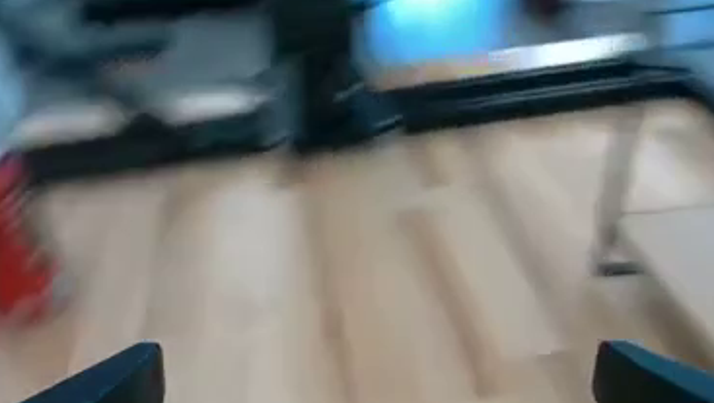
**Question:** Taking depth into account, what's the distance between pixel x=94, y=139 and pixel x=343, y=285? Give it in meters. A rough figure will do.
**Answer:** 0.35

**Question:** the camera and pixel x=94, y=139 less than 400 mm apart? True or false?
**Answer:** False.

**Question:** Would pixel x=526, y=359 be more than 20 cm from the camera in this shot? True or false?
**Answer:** True.

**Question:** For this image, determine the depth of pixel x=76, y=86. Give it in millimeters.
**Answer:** 569

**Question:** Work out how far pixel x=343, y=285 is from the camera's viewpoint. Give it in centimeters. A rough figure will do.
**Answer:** 45

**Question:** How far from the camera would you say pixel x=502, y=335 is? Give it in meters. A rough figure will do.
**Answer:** 0.40

